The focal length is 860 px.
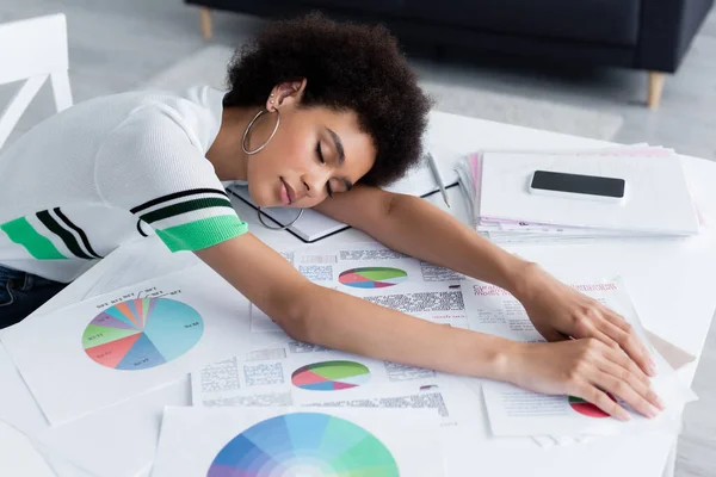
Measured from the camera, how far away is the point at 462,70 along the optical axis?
122 inches

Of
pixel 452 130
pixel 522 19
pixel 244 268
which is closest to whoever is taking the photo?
pixel 244 268

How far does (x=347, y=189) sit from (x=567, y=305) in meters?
0.40

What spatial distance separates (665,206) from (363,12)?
203 centimetres

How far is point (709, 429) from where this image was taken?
1.67 metres

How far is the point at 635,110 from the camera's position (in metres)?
2.83

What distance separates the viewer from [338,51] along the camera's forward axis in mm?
1320

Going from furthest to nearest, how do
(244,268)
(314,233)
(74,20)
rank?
1. (74,20)
2. (314,233)
3. (244,268)

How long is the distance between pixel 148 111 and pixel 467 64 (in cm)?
219

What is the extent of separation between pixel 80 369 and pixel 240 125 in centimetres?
53

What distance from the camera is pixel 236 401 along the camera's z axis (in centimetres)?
88

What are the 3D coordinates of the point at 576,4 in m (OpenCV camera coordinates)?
(0.70, -0.75, 2.76)

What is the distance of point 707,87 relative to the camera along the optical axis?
118 inches

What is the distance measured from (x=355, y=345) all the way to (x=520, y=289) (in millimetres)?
241

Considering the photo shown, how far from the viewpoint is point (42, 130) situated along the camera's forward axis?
50.3 inches

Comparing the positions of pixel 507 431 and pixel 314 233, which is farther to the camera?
pixel 314 233

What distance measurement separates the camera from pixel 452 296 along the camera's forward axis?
3.60 feet

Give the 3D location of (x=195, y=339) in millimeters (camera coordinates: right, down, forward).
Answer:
(-184, 114, 978)

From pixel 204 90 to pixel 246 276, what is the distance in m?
0.40

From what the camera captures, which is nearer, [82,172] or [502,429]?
[502,429]

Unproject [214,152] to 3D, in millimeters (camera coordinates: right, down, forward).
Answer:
(-221, -133, 1326)

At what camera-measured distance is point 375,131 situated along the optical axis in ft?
4.25

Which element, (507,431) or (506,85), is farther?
(506,85)
